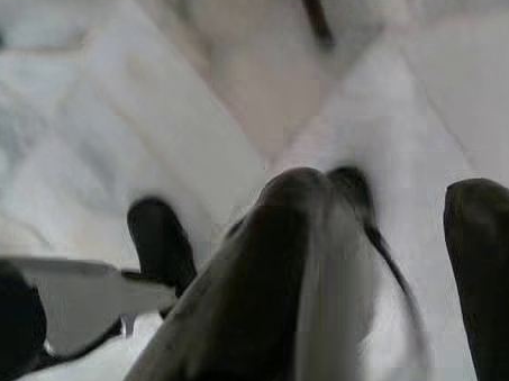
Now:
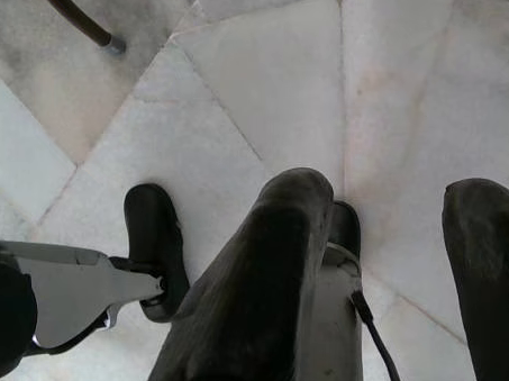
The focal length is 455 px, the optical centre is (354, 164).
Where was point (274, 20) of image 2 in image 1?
[497, 22]
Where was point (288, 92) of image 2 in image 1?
[503, 99]
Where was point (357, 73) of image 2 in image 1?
out of view
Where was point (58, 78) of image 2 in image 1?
[261, 70]
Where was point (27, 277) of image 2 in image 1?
on the gripper
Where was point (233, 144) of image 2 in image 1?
[438, 149]
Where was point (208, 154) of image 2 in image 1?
[411, 158]
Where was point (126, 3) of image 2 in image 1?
out of view
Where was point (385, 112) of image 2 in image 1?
out of view
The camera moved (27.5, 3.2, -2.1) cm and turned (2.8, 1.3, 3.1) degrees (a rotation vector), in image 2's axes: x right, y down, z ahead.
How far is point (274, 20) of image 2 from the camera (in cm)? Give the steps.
Match in image 1: (497, 22)
Lens distortion: small
Corrected for the turn = (497, 22) rotated by (-2.8, -1.3, -3.1) degrees = (477, 40)
Shift in x = 477 - 274 = 203 px
Pixels from centre = 477 - 354 = 123 px
Depth = (focal length · move right - pixels from centre · move ahead) / shift = (455 · 27.5 - 123 · (-2.1)) / 203 = (12512.5 - (-258.3)) / 203 = 12770.8 / 203 = 62.9 cm
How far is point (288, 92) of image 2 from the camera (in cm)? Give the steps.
Match in image 1: (503, 99)
Lens distortion: small
Corrected for the turn = (503, 99) rotated by (-2.8, -1.3, -3.1) degrees = (488, 114)
Shift in x = 488 - 288 = 200 px
Pixels from centre = 488 - 354 = 134 px
Depth = (focal length · move right - pixels from centre · move ahead) / shift = (455 · 27.5 - 134 · (-2.1)) / 200 = (12512.5 - (-281.4)) / 200 = 12793.9 / 200 = 64.0 cm
